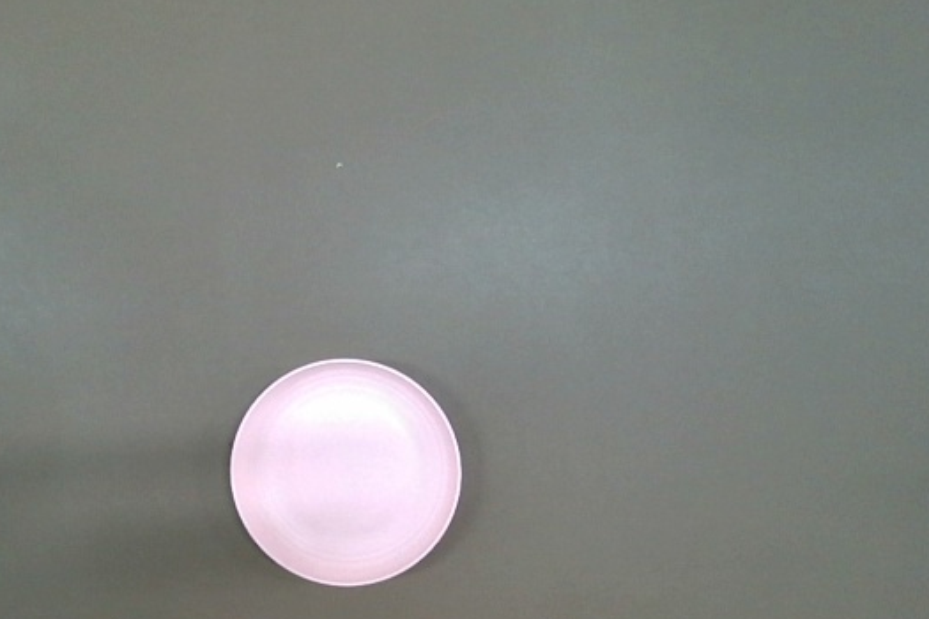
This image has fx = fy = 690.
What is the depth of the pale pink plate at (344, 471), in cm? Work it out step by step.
Actual size ≈ 19.5 cm
Opposite edges: (230, 473), (460, 473)
Size in pixels = 460 - 230 = 230 px
Depth = focal length · actual size / size in pixels = 690 · 19.5 / 230 = 58.5 cm
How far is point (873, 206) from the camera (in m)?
0.57
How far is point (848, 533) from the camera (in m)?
0.59
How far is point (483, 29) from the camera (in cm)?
56.6
